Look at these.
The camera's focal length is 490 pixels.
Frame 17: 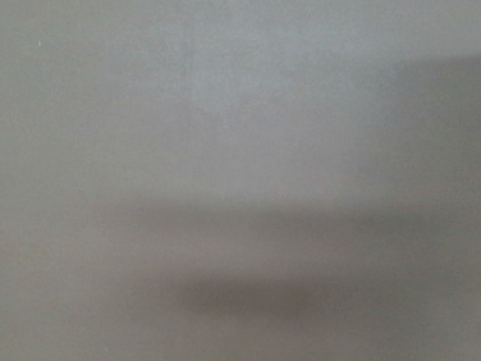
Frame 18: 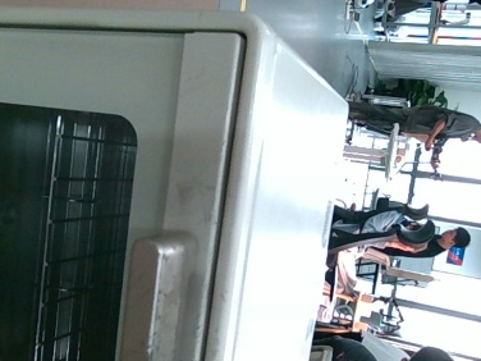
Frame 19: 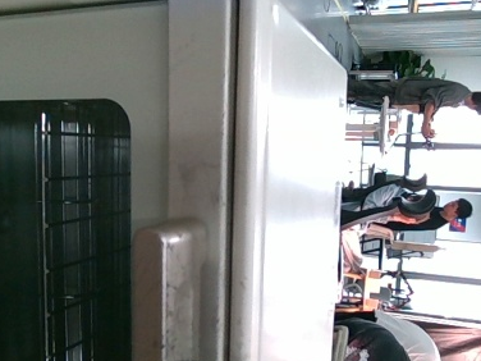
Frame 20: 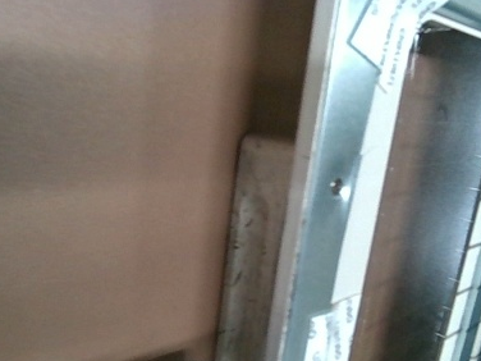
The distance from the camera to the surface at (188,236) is 0.151m.
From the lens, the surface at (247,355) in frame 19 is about 0.172m away.
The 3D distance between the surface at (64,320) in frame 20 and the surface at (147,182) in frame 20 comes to 0.042m.
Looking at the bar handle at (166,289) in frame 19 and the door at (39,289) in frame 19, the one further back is the door.
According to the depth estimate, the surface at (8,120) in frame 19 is 0.216m from the camera.
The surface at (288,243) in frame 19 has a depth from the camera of 0.210m.
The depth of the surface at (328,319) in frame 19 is 0.320m.
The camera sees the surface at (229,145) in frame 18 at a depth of 0.182m.
